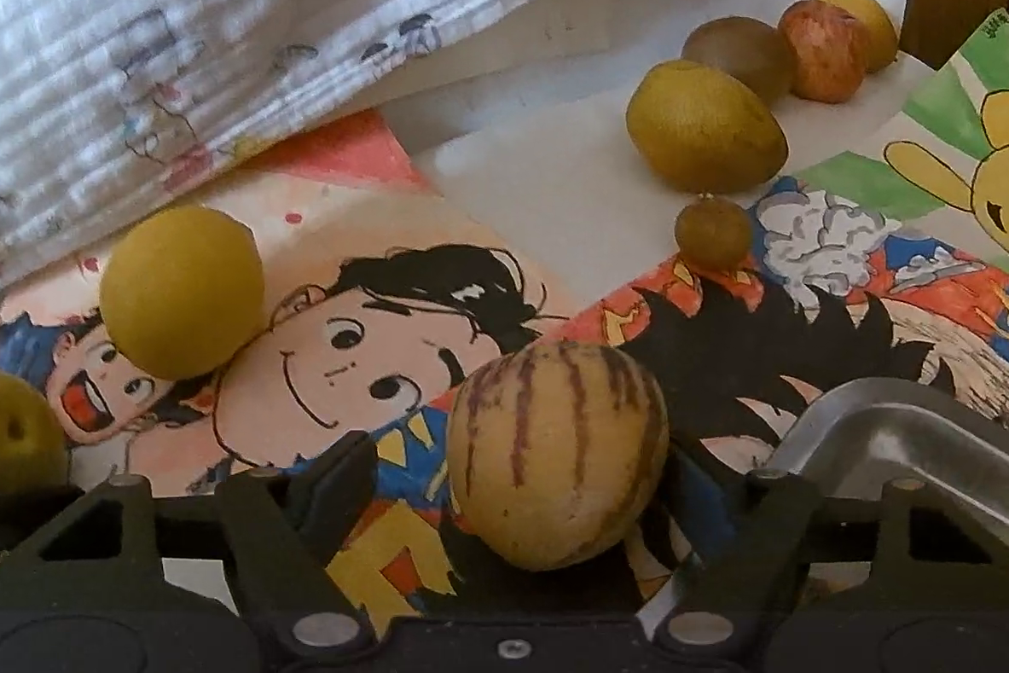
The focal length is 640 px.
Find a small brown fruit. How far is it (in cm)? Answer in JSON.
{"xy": [711, 234], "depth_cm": 22.5}
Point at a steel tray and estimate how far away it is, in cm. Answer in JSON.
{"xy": [977, 455], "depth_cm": 15.1}
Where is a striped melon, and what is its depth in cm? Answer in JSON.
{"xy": [555, 455], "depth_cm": 11.0}
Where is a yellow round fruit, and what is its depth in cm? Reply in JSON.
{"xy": [181, 292], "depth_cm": 17.9}
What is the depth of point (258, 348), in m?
0.21
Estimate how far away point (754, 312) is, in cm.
21.6
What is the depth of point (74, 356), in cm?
20.9
